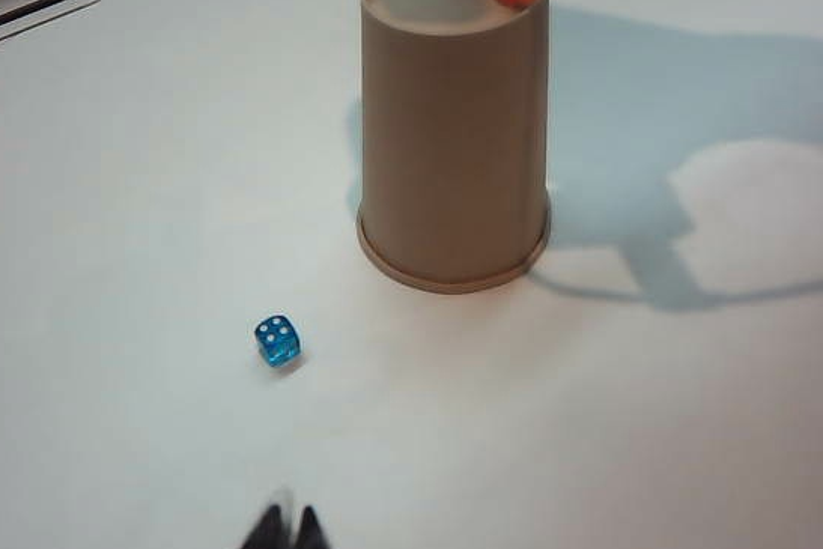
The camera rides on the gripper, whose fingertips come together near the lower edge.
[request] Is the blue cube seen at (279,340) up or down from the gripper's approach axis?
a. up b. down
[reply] b
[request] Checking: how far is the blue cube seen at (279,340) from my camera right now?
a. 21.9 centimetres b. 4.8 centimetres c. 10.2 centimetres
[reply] a
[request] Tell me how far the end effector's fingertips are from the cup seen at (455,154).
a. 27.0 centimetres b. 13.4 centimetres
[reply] b
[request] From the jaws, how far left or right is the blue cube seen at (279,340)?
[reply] 1.6 centimetres to the left
